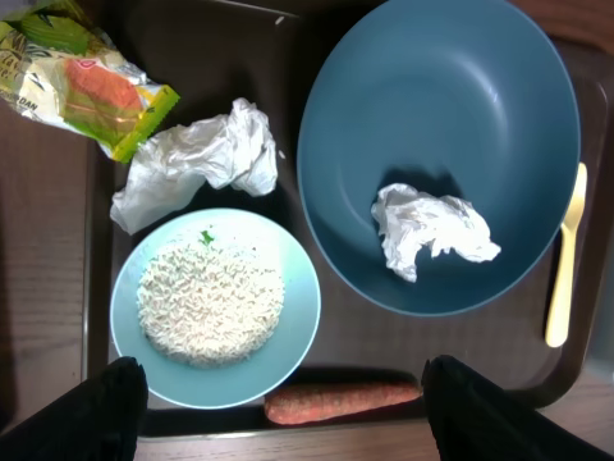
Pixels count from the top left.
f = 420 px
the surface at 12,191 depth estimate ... 234 mm.
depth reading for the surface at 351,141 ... 290 mm.
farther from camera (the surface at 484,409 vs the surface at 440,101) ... The surface at 440,101.
